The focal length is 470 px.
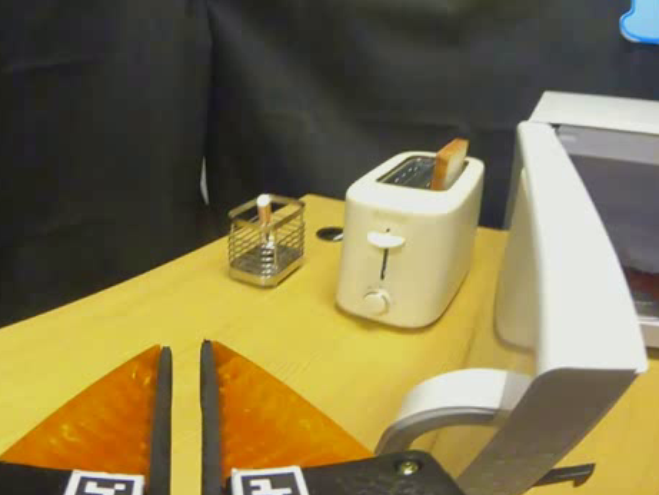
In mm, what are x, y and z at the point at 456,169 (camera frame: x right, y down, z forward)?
(149, -94, 520)

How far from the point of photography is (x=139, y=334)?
48.7cm

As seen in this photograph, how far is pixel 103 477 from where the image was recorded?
0.07m

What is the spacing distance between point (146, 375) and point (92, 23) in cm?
83.2

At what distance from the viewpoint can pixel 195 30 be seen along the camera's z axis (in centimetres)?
86.8

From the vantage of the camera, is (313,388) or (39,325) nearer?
(313,388)

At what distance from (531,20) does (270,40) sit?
54.5cm

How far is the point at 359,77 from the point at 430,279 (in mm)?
561

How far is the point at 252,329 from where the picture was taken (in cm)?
50.5

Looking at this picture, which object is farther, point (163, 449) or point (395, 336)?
point (395, 336)

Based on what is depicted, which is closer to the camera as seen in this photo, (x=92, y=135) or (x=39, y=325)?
(x=39, y=325)

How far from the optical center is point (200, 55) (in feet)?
2.97

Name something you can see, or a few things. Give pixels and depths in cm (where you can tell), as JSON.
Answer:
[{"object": "wooden table", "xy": [60, 361], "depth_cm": 42.2}, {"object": "handle", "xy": [445, 401]}, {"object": "small wire basket", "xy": [266, 241]}, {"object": "white toaster", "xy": [410, 238], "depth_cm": 45.2}]

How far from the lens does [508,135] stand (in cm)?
78.1

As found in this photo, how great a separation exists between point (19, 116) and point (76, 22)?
0.23 meters

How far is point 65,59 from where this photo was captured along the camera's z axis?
2.163 feet

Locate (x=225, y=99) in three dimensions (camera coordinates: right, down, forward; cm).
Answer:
(-22.6, -38.0, 98.2)

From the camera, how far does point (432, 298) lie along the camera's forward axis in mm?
487
